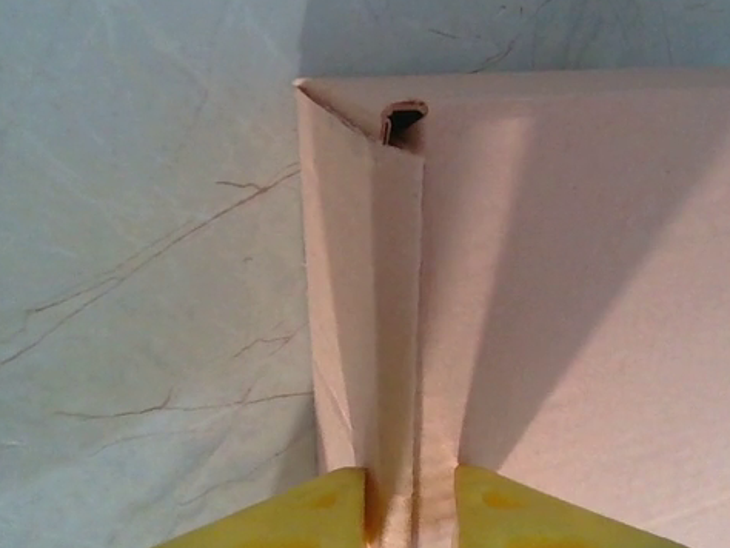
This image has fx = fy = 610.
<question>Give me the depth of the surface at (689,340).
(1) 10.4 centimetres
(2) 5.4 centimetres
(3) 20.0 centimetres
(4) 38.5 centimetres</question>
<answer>1</answer>
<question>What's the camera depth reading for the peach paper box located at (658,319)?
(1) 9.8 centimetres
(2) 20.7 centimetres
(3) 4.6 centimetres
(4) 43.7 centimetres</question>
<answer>1</answer>
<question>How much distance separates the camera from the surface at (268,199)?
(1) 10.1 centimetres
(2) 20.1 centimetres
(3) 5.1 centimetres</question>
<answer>1</answer>
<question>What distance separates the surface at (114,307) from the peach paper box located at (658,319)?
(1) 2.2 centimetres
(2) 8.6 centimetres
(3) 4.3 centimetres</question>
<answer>2</answer>
